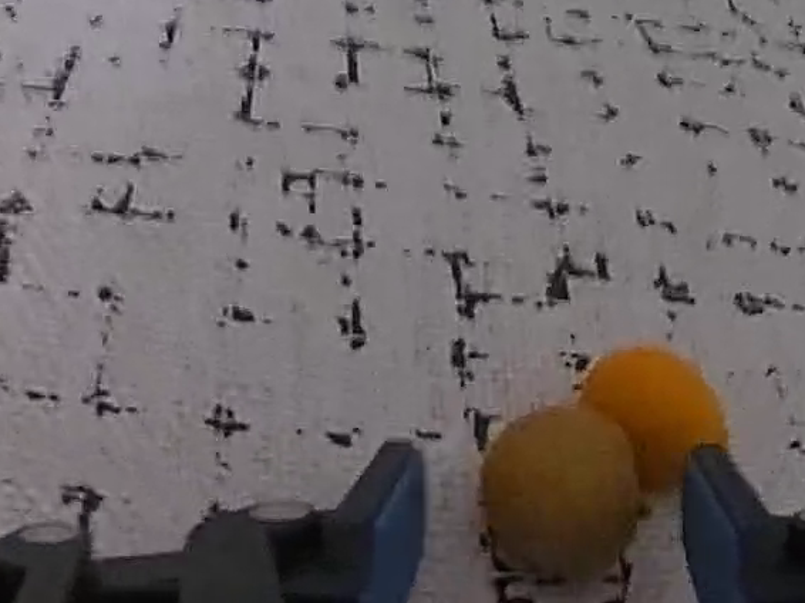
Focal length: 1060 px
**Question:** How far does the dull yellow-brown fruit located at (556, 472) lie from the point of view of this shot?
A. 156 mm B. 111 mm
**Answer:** A.

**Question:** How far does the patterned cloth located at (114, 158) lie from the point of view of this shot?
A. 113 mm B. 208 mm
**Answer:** B.

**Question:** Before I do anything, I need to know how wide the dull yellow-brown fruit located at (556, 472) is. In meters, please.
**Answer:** 0.024 m

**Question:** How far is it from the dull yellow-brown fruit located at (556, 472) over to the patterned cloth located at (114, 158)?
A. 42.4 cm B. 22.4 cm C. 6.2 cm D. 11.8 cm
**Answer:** D.

